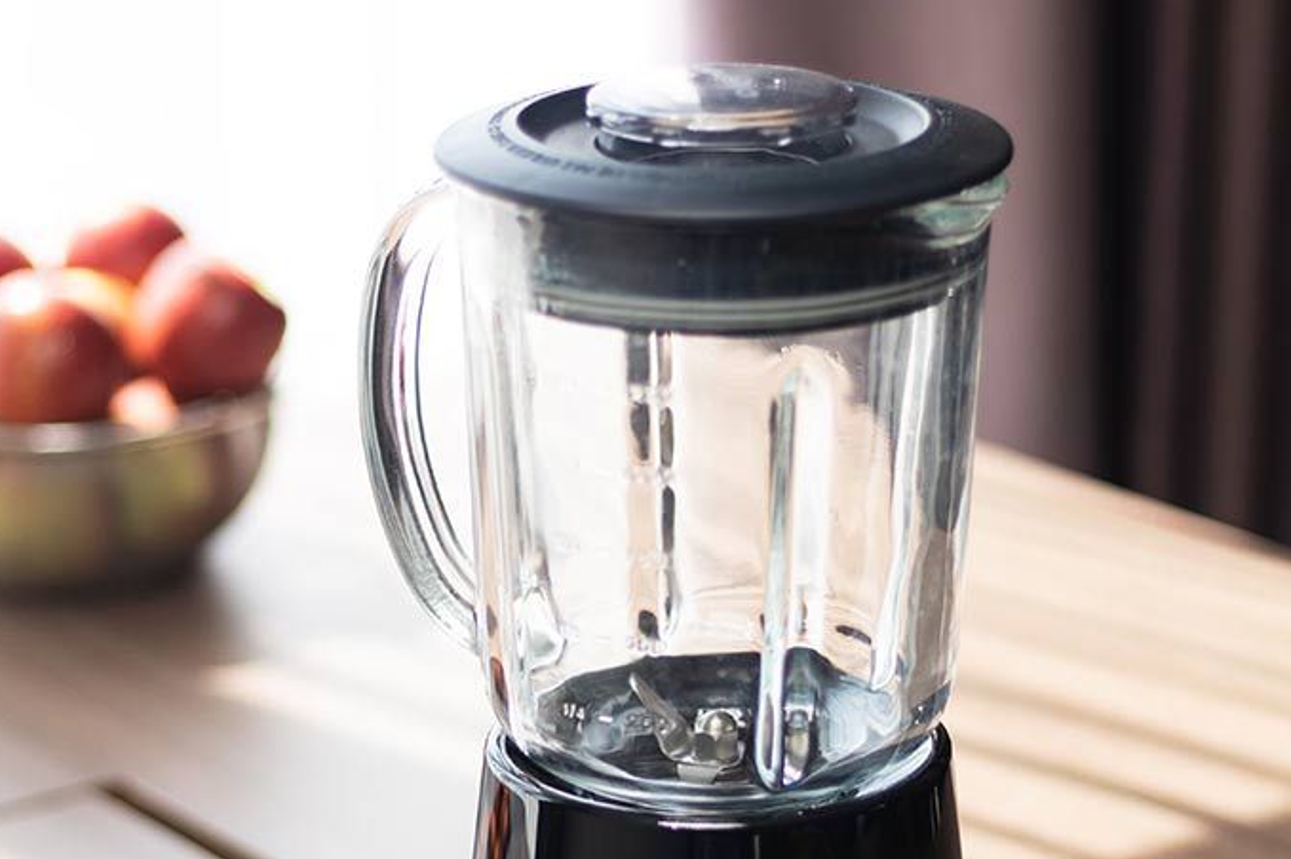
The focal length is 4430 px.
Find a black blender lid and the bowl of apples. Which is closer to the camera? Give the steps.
Black blender lid: at (727, 147), depth ≈ 112.9 cm
Bowl of apples: at (71, 405), depth ≈ 170.3 cm
Depths: 112.9 < 170.3
Closer: black blender lid
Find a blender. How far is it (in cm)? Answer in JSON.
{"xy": [687, 783], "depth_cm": 118.1}
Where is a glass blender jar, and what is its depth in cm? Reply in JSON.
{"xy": [700, 426], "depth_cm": 123.2}
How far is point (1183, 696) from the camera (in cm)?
165.1
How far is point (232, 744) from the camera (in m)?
1.623
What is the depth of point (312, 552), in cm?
183.7
